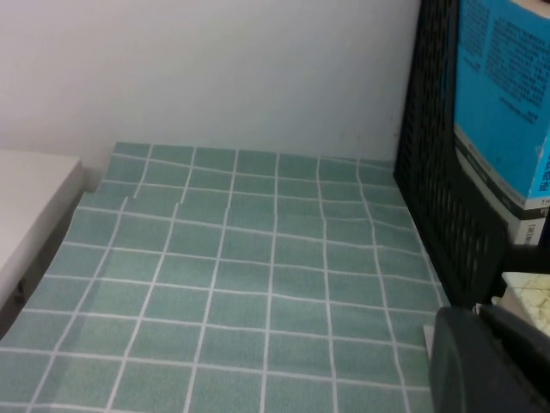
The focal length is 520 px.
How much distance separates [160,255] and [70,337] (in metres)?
0.10

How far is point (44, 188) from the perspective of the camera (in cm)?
50.7

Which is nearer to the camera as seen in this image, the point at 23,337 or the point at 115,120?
the point at 23,337

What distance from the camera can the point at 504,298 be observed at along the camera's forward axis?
0.36 m

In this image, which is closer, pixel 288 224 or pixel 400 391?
pixel 400 391

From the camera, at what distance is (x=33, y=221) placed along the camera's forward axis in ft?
1.52

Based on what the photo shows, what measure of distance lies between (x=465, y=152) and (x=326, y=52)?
19.5 cm

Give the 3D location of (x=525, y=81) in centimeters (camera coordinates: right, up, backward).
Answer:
(15.6, 8.2, -33.1)

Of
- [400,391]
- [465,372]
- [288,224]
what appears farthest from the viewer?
[288,224]

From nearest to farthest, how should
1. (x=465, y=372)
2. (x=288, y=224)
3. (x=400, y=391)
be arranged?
(x=465, y=372) → (x=400, y=391) → (x=288, y=224)

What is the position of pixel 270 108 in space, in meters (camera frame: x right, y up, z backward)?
(-0.007, 0.112, -0.568)

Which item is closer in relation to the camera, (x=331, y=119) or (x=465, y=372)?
(x=465, y=372)

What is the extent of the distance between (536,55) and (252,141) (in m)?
0.33

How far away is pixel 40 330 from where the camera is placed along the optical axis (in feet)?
1.21

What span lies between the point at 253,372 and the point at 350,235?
183 mm

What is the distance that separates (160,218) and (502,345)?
1.362 ft

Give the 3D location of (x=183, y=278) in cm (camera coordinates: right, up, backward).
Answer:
(-7.5, -5.4, -42.4)

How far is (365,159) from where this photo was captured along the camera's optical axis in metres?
0.60

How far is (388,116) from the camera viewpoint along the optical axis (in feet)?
1.90

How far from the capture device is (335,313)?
409 millimetres

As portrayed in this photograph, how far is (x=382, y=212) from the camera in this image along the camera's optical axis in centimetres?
52.9

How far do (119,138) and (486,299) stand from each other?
1.335 feet

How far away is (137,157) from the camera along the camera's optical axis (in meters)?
0.56
